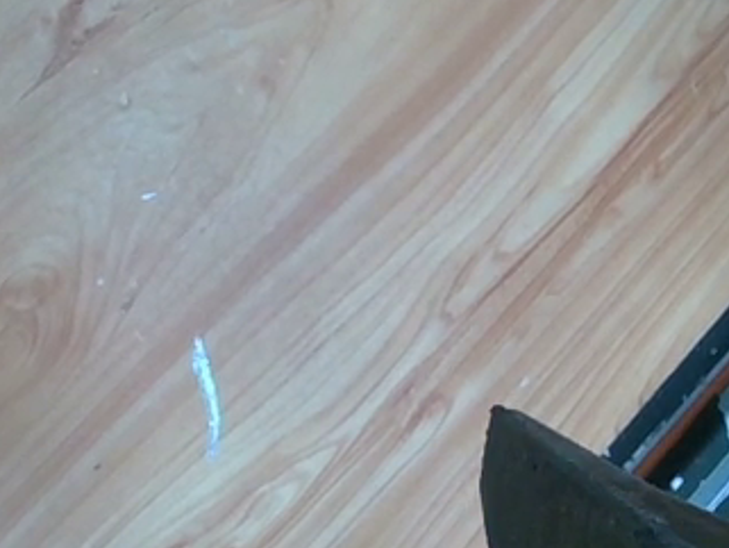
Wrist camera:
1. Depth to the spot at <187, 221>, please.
253 millimetres
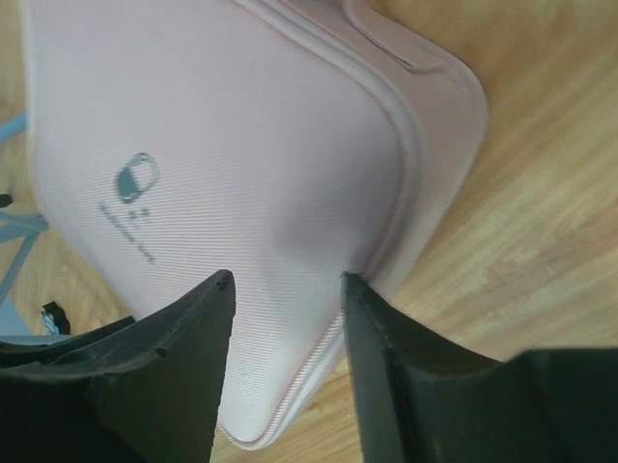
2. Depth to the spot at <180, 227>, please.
198 millimetres
